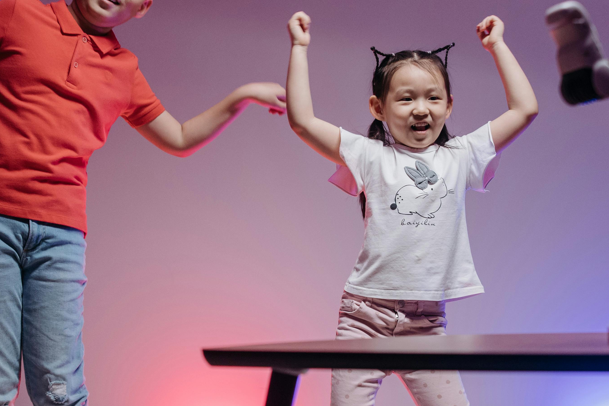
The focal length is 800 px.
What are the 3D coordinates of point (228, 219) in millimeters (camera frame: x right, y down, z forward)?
(-219, 49, 2276)

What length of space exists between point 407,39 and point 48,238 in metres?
1.33

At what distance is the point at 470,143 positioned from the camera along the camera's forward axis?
62.0 inches

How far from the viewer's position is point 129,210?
88.9 inches

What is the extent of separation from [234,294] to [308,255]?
24 cm

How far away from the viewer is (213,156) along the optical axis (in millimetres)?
2292

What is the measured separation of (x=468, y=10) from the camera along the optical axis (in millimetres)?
2376

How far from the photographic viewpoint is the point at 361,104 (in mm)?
2316

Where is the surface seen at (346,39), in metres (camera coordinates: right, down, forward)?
(0.12, -0.47, 2.34)

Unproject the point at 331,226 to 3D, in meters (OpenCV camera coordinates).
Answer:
(0.07, 0.07, 2.29)

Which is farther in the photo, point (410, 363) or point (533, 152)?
point (533, 152)

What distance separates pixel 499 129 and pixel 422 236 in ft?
0.84

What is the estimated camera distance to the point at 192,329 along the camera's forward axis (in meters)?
2.23

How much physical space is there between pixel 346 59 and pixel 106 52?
3.15ft

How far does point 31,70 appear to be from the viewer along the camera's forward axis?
142 centimetres

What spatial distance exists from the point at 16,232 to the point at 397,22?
4.54ft

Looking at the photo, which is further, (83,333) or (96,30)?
(83,333)

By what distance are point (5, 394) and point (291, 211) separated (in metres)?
1.09

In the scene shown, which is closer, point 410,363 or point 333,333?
point 410,363

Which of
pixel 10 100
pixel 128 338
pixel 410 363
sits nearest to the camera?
pixel 410 363

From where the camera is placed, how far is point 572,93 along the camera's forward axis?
821 millimetres

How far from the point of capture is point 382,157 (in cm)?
155

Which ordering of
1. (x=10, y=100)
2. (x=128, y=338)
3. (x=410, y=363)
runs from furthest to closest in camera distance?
(x=128, y=338)
(x=10, y=100)
(x=410, y=363)
